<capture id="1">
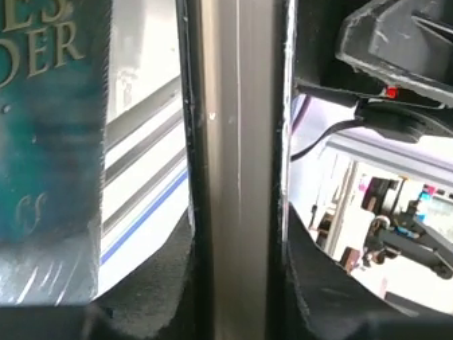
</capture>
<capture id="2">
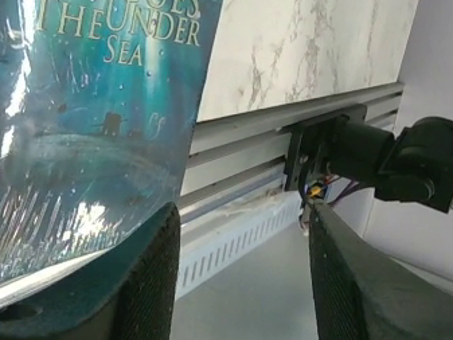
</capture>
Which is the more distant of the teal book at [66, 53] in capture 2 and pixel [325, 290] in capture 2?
teal book at [66, 53] in capture 2
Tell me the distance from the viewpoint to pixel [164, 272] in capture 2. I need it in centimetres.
11.7
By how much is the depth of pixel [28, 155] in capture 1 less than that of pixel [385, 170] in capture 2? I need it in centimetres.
36.1
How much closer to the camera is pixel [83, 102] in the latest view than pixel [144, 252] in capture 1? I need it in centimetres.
9.2
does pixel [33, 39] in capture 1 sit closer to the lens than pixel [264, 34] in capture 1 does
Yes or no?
No.
